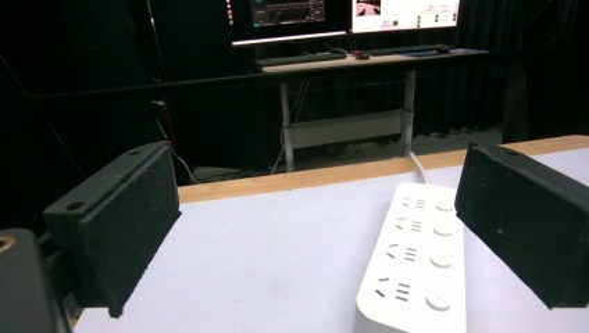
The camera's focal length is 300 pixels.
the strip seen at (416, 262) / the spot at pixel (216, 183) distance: 0.36 meters
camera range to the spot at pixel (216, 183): 0.51 meters
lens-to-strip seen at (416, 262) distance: 0.24 meters
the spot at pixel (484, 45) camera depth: 2.22 meters
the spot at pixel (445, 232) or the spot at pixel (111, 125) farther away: the spot at pixel (111, 125)
